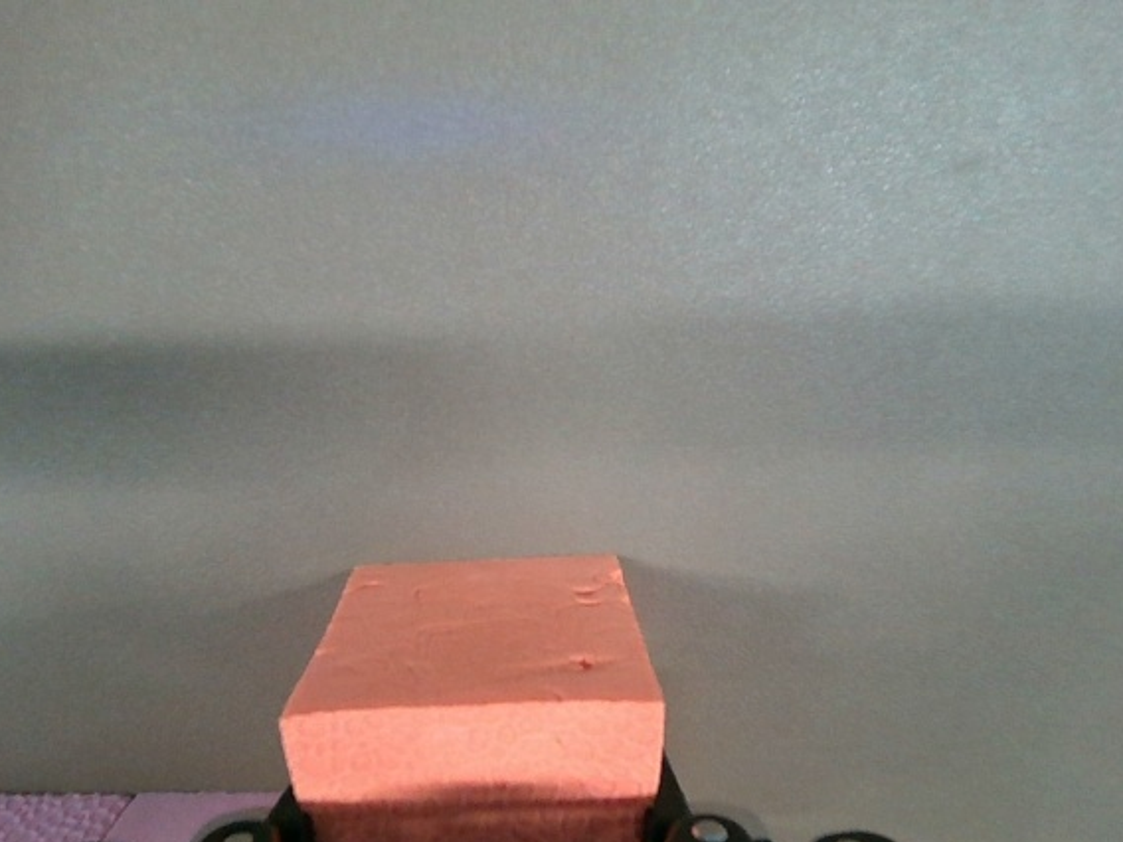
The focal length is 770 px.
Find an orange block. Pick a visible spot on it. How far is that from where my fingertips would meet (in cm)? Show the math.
Where the fingertips would meet: pixel (491, 756), depth ≈ 16.4 cm
Orange block: pixel (473, 722), depth ≈ 11.5 cm
Ahead = object depth − fingertip depth = 11.5 − 16.4 = -4.9 cm
Right of the fingertips ≈ 0.0 cm
Down from the fingertips ≈ -2.3 cm
Total distance = √(ahead² + right² + down²) = √((-4.9)² + 0.0² + (-2.3)²) = 5.4 cm
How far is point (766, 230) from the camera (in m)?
0.157
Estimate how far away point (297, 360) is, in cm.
16.4
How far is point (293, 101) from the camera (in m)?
0.150
